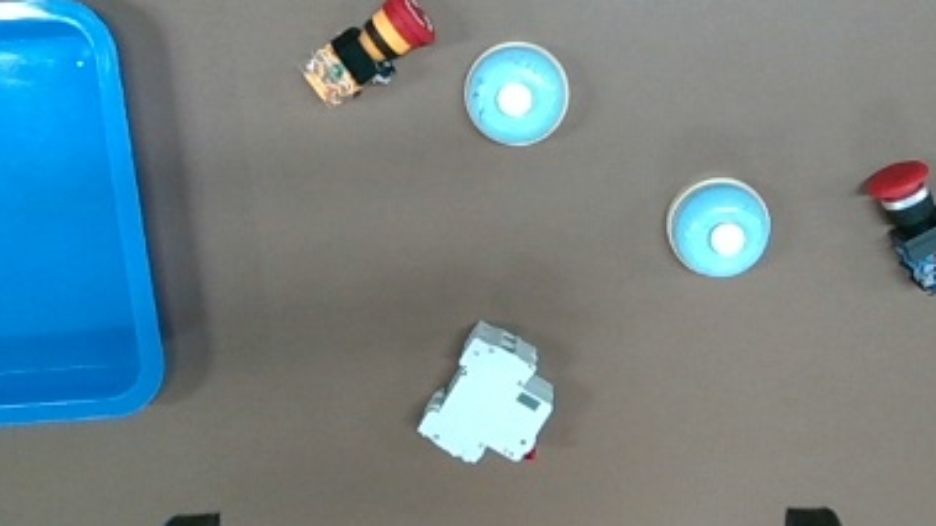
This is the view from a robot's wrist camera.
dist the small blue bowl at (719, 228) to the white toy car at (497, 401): 17.6 cm
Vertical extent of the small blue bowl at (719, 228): 3.6 cm
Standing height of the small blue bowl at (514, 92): 3.2 cm
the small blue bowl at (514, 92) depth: 56.8 cm
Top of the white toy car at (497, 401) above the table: 3.4 cm
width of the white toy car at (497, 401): 6.2 cm
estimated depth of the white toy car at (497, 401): 60.0 cm
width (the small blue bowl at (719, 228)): 6.2 cm
